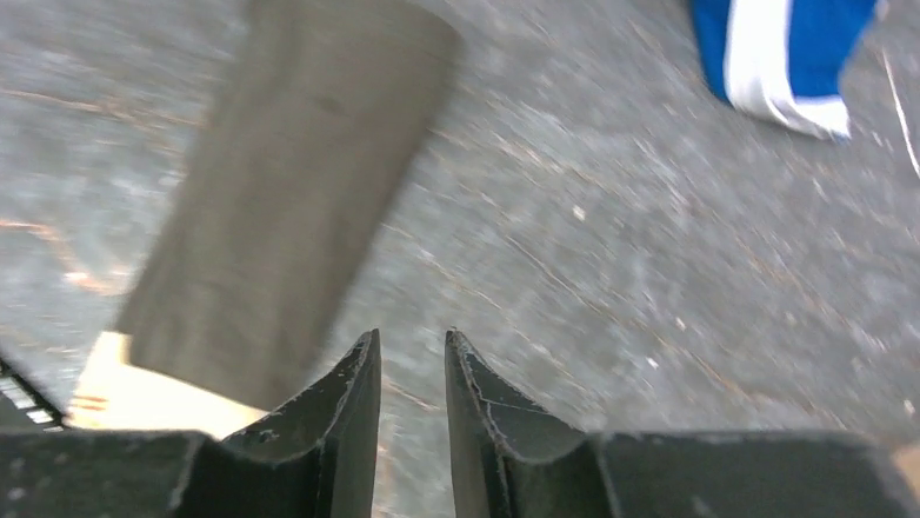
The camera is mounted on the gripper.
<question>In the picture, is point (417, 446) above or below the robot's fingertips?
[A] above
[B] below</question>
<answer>[B]</answer>
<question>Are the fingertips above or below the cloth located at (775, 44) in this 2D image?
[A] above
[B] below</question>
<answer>[B]</answer>
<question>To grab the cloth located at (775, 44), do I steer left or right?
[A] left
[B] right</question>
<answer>[B]</answer>
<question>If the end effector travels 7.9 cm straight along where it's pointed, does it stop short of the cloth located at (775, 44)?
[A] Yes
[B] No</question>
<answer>[A]</answer>
